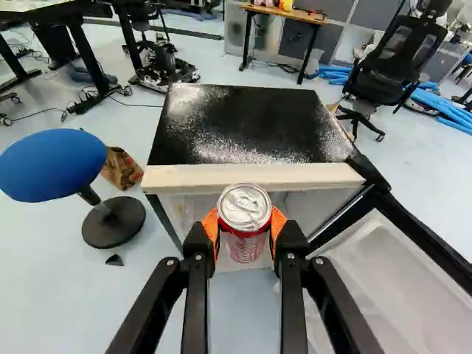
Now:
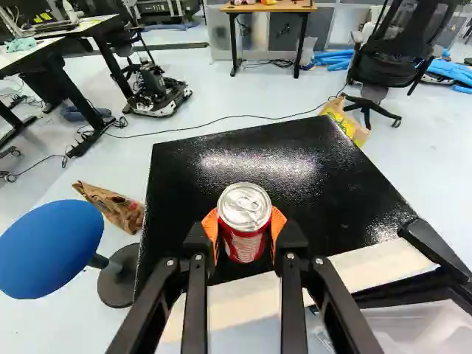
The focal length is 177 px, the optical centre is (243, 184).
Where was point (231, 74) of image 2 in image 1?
[240, 69]
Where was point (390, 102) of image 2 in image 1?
[379, 119]
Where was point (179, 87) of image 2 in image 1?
[188, 69]
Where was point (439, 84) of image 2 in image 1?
[425, 113]
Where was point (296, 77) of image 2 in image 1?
[299, 83]
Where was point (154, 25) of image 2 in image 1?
[173, 9]
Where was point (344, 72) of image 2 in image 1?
[341, 87]
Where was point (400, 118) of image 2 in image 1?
[383, 134]
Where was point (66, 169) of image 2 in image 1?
[64, 123]
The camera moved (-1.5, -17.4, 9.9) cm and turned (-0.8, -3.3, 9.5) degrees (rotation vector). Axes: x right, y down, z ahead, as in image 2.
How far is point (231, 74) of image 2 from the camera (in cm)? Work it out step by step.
Match in image 1: (240, 69)
Lens distortion: small
Without the rotation = (240, 69) rotated by (0.8, 3.3, -9.5) degrees = (231, 67)
Shift in y = 67 - 74 = -7 px, too small to triangulate
Estimated depth ~ 245.8 cm
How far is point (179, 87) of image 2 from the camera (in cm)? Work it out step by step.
Match in image 1: (188, 69)
Lens distortion: small
Without the rotation = (188, 69) rotated by (0.8, 3.3, -9.5) degrees = (180, 77)
Shift in y = 77 - 87 = -10 px
Pixels from centre = 77 - 184 = -107 px
Depth = (focal length * move down - pixels from centre * move ahead) / shift = (177 * (-17.4) - (-107) * 9.9) / (-10) = (-3079.8 - (-1059.3)) / (-10) = -2020.5 / (-10) = 202.1 cm
